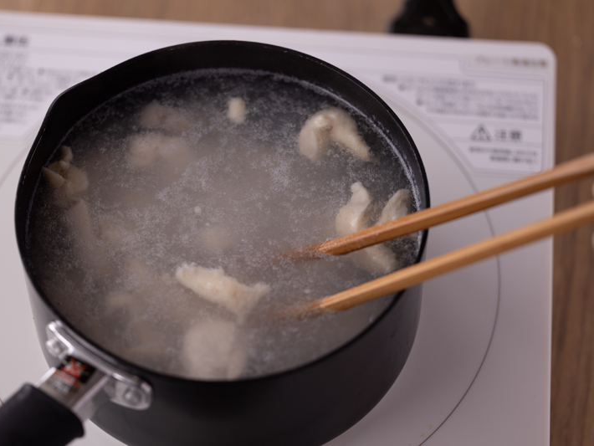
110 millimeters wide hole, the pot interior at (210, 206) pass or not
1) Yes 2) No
2
